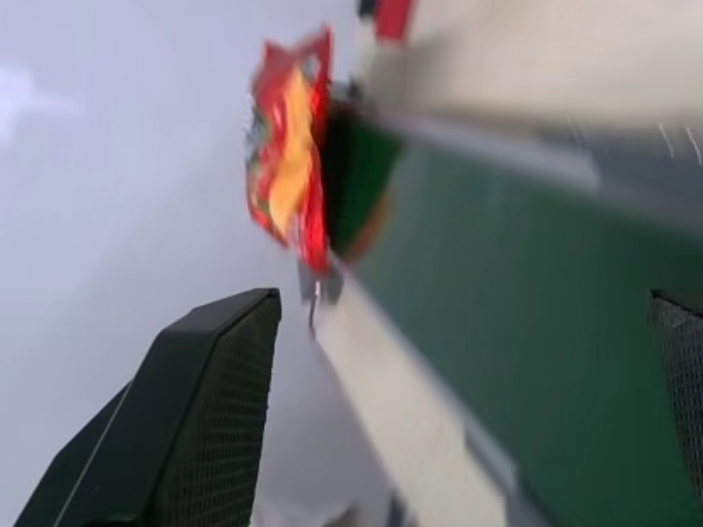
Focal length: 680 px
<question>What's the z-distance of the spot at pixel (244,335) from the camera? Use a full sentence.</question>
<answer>From where the picture was taken, the spot at pixel (244,335) is about 3.4 inches away.</answer>
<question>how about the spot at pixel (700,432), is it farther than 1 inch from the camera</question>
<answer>yes</answer>
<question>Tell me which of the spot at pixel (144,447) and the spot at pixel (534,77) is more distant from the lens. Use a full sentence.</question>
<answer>Between the spot at pixel (144,447) and the spot at pixel (534,77), the object deeper in the scene is the spot at pixel (534,77).</answer>
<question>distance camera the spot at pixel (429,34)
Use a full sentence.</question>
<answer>The camera depth at the spot at pixel (429,34) is 18.8 inches.</answer>
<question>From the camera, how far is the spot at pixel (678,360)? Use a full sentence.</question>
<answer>The spot at pixel (678,360) sits 3.7 inches from the camera.</answer>
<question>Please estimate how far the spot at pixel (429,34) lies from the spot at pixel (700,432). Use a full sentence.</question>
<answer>The distance of the spot at pixel (429,34) from the spot at pixel (700,432) is about 17.1 inches.</answer>
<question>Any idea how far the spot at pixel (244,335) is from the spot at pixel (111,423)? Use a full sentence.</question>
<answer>Going straight from the spot at pixel (244,335) to the spot at pixel (111,423) covers 0.9 inches.</answer>
